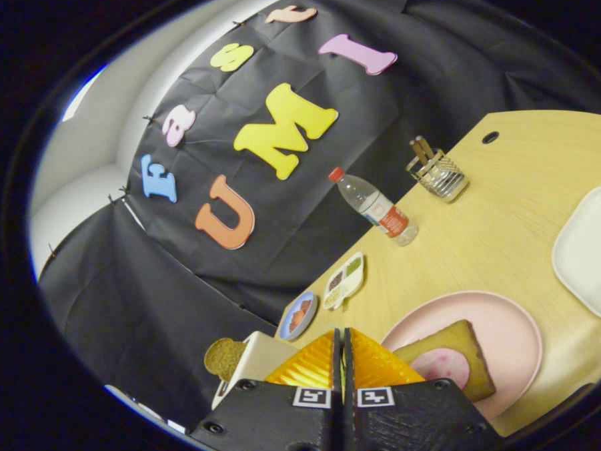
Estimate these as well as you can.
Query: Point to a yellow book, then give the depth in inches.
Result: This image doesn't seem to have a yellow book in it.
Query: Locate a bread slice with one point.
Result: (x=223, y=356)
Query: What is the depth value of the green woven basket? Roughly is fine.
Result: There isn't a green woven basket in this view.
Query: nearer the camera? pixel (x=180, y=262) or pixel (x=335, y=158)
Result: pixel (x=335, y=158)
Query: how far is it pixel (x=249, y=142) to pixel (x=200, y=176)
Roughly is fine.
Result: ~12 inches
Query: distance from camera to the desk at (x=517, y=157)? Roughly is fine.
Result: ~9 inches
Query: Check whether the camera can see a pink plate.
Result: yes
